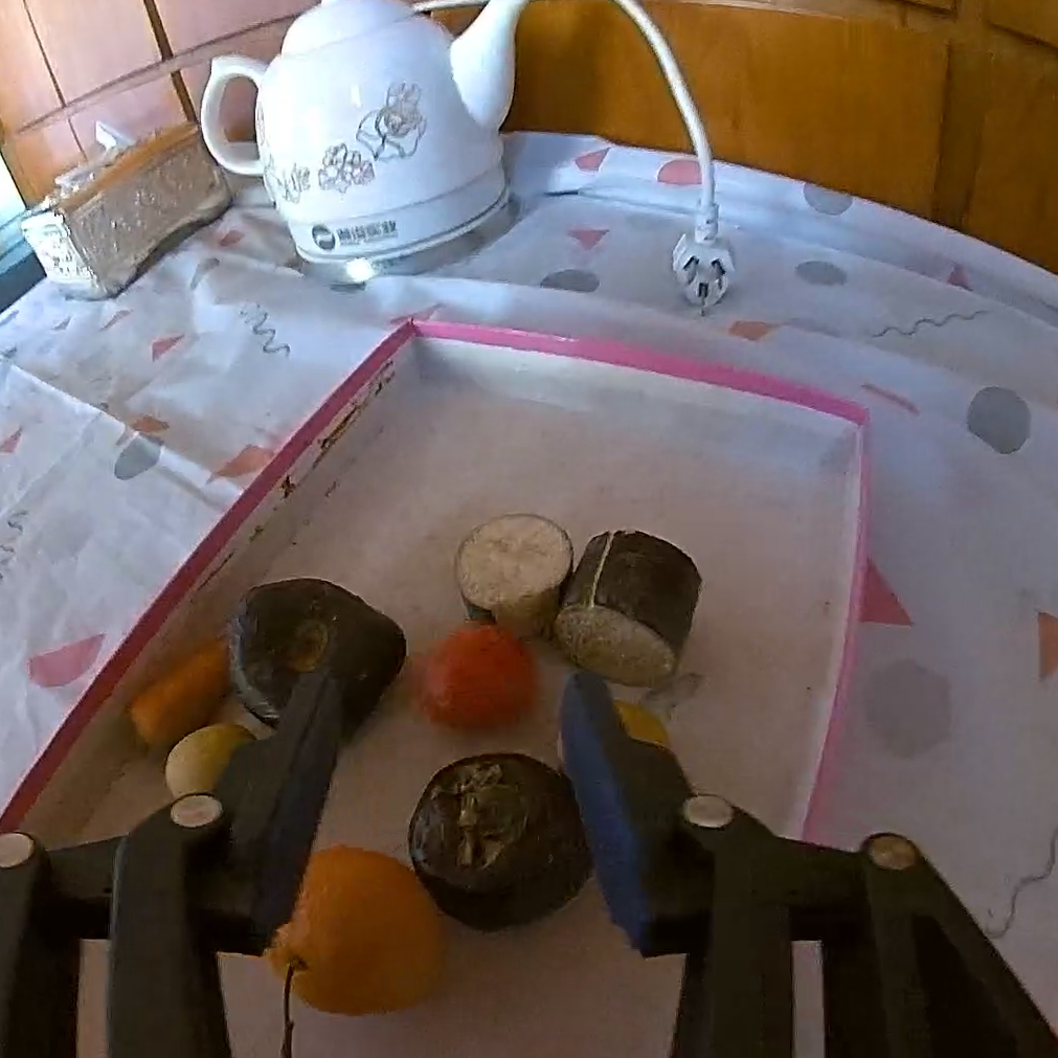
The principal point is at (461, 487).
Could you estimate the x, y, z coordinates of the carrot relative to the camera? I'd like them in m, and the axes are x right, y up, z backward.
(-0.079, -0.053, -0.173)
